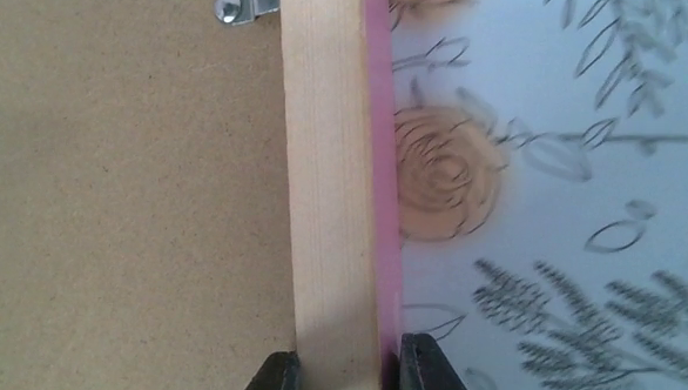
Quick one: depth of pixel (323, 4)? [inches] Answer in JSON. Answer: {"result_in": 3.3}
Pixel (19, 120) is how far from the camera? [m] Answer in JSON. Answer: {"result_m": 0.119}
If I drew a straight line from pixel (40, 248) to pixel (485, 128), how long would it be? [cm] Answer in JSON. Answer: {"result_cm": 10.6}
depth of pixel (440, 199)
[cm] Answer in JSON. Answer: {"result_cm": 9.9}
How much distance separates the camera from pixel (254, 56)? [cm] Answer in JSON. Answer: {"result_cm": 10.0}
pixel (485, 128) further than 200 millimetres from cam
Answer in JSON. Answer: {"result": false}
